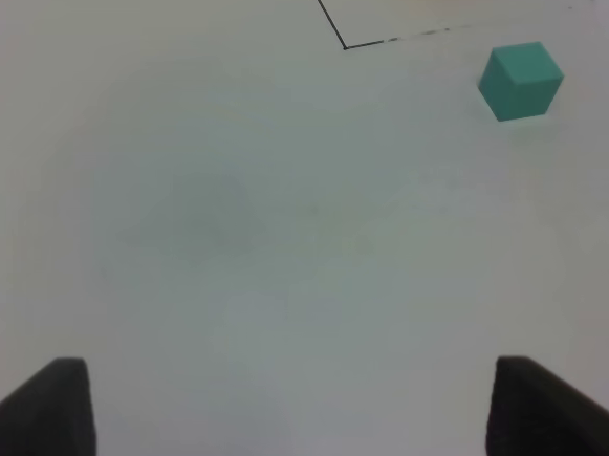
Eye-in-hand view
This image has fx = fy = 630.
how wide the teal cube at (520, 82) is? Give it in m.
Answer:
0.061 meters
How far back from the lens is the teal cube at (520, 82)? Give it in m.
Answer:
0.460 meters
